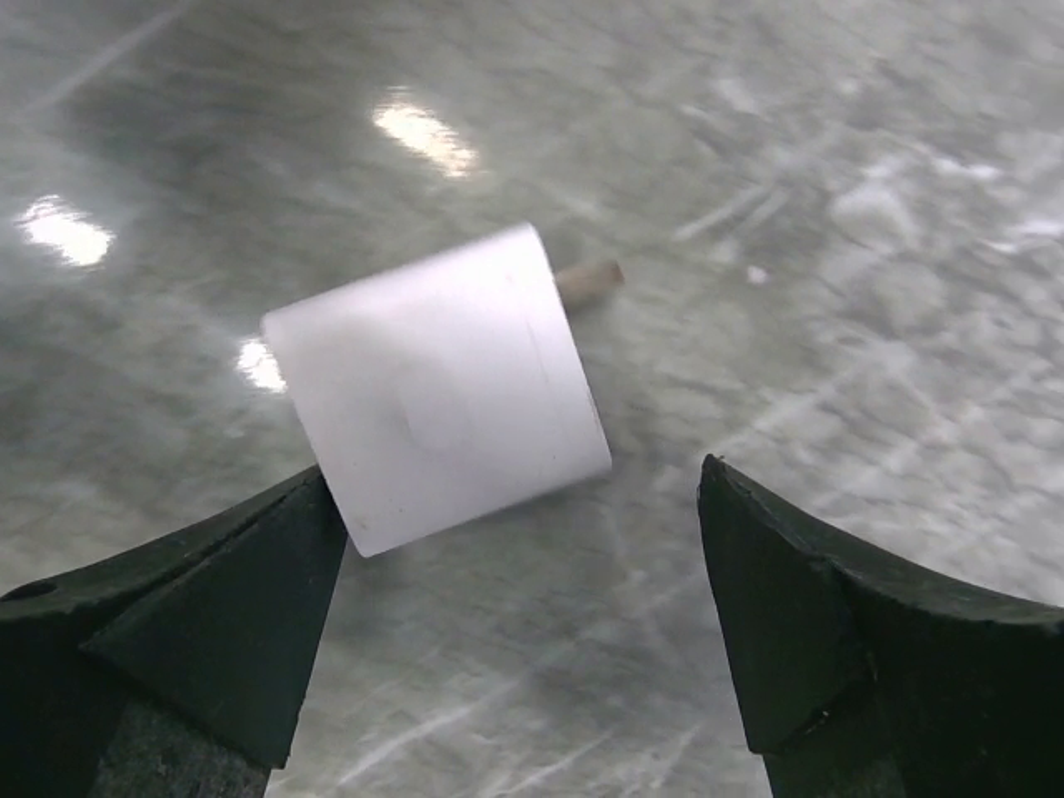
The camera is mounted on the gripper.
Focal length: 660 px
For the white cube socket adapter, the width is 2.0in.
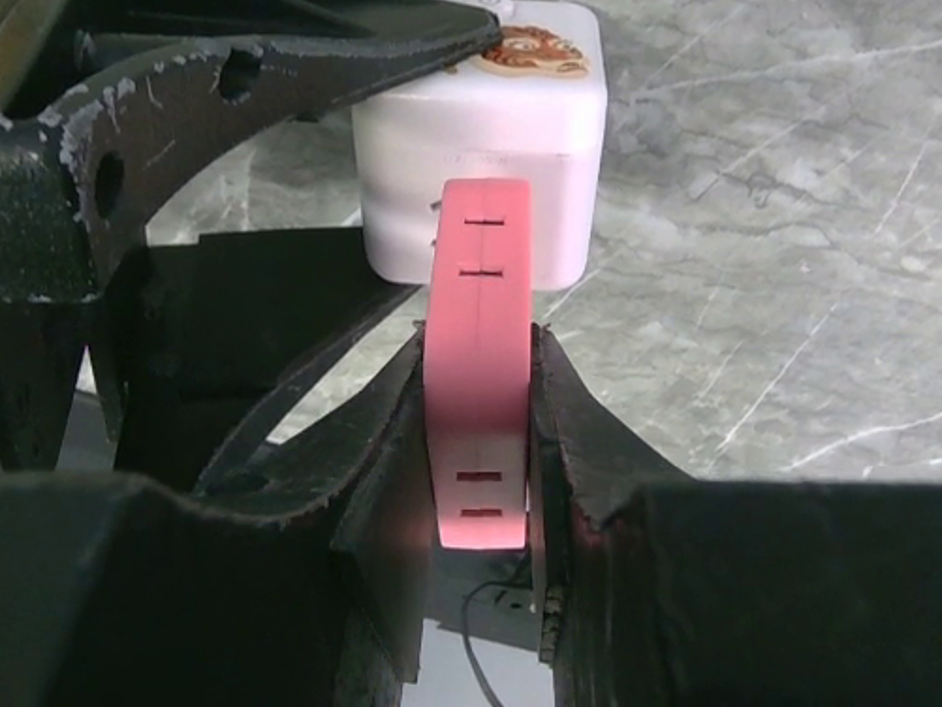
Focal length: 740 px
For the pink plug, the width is 0.7in.
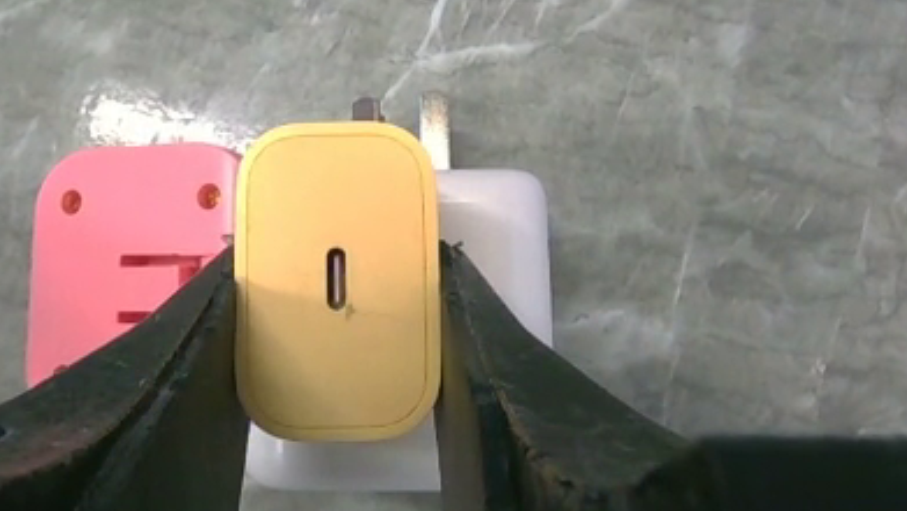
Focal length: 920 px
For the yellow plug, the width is 1.1in.
